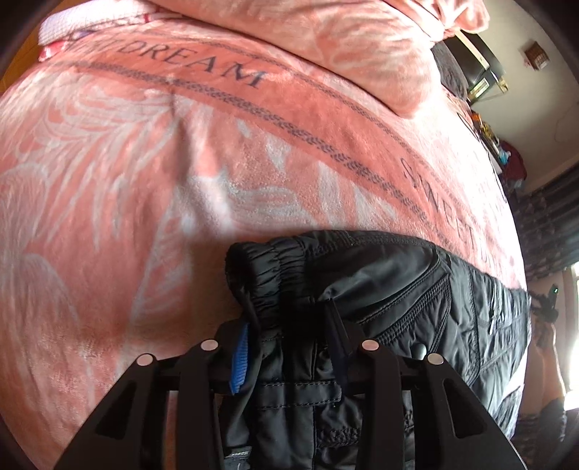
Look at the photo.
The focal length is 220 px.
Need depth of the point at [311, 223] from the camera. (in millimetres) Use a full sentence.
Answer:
From where the picture was taken, the point at [311, 223] is about 144 mm away.
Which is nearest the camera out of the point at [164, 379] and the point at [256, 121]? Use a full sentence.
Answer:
Looking at the point at [164, 379] and the point at [256, 121], the camera sits closer to the point at [164, 379].
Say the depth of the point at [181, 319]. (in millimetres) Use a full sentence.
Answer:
From the viewpoint of this photo, the point at [181, 319] is 99 mm away.
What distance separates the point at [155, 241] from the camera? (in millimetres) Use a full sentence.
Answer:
The camera is separated from the point at [155, 241] by 105 mm.
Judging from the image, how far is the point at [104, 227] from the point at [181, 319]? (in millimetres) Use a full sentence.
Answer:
Going straight from the point at [104, 227] to the point at [181, 319] covers 69 mm.
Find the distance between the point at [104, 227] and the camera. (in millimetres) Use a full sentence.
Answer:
Measured from the camera, the point at [104, 227] is 93 mm away.
